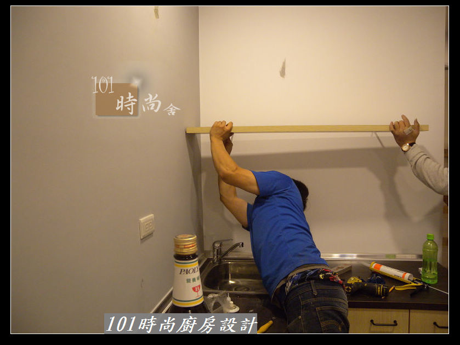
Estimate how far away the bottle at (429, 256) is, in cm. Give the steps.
Edge pixels: (430, 233), (429, 284)
Actual size ≈ 23.9 cm
Size in pixels = √((430 - 429)² + (284 - 233)²) = 51 px
Focal length ≈ 370 px
Distance from the camera = focal length · actual size / size in pixels = 370 · 23.9 / 51 = 173.4 cm
